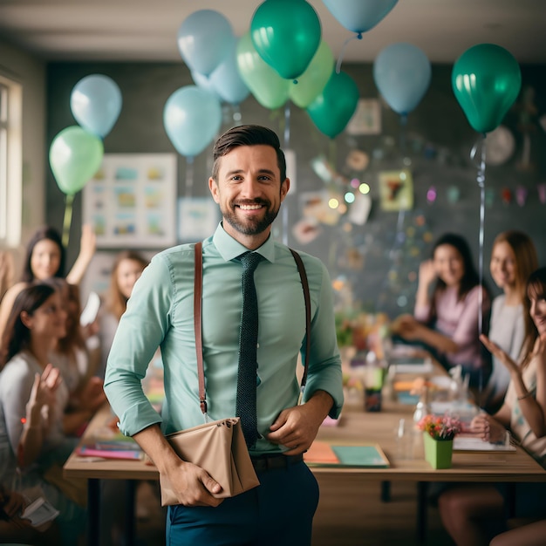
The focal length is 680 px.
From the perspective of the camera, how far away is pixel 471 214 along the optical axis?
16.5 feet

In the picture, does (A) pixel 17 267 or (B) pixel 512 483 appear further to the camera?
(A) pixel 17 267

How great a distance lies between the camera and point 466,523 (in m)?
2.54

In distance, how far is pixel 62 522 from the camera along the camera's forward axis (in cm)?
252

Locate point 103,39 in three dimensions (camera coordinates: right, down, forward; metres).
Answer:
(-1.10, -1.51, 4.38)

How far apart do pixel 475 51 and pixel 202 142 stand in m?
1.57

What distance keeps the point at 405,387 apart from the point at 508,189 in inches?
93.1

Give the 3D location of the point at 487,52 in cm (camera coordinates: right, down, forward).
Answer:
(88, -90, 276)

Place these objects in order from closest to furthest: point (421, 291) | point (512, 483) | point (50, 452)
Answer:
point (512, 483) → point (50, 452) → point (421, 291)

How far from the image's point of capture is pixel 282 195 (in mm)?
1572

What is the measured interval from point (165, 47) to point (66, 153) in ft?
4.52

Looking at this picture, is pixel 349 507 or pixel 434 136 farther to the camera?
pixel 434 136

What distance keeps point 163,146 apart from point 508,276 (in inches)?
109

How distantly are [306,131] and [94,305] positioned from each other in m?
2.05

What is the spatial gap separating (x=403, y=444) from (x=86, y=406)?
5.12 ft

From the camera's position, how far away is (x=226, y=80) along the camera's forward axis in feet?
12.1

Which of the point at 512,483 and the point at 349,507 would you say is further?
the point at 349,507

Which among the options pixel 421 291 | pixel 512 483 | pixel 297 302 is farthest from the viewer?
pixel 421 291

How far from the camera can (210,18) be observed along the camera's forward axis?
3.18 metres

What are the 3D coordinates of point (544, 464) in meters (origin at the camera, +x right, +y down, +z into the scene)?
(0.94, 0.66, 2.35)

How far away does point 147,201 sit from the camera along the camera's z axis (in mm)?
5027

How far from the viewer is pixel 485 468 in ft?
7.03

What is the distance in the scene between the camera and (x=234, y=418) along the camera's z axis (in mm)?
1407
